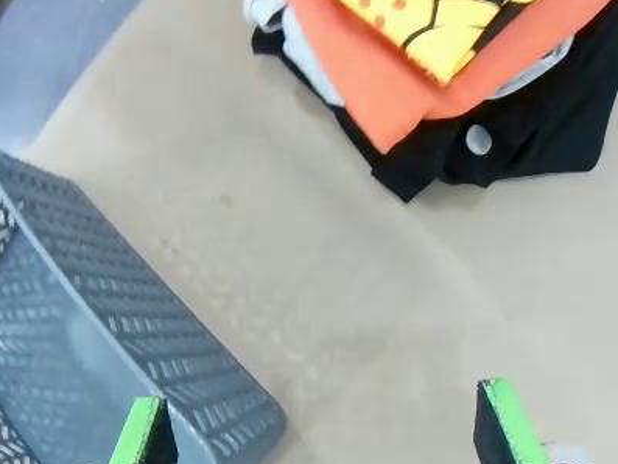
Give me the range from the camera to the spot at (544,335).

~328 mm

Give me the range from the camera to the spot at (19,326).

~442 mm

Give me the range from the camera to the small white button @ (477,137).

~289 mm

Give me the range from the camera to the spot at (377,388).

~355 mm

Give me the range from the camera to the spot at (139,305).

~340 mm

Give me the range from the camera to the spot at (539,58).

~235 mm

